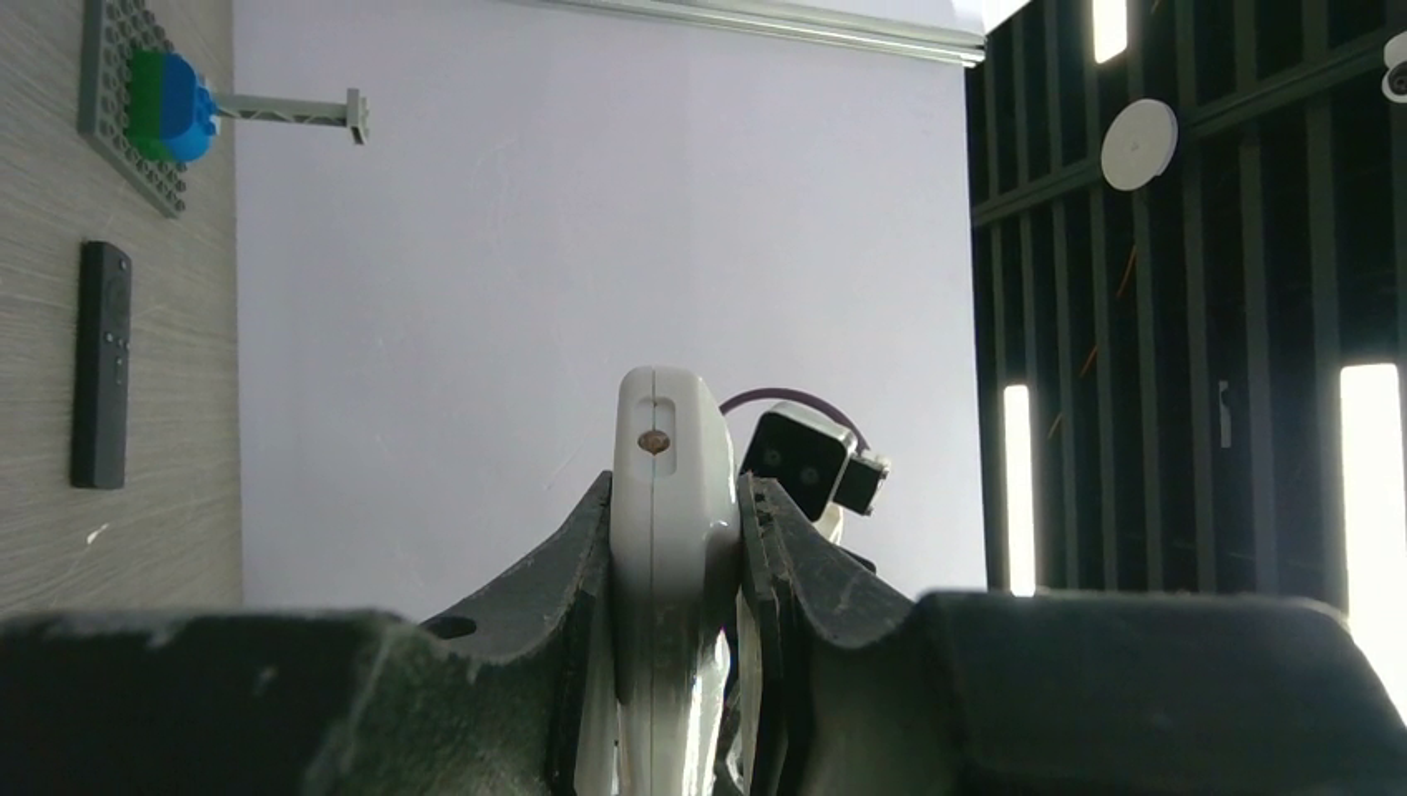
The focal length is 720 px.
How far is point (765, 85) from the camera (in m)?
0.937
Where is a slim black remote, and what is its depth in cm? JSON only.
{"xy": [105, 266], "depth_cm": 43.1}
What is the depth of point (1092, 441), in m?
2.435
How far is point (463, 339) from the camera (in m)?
0.813
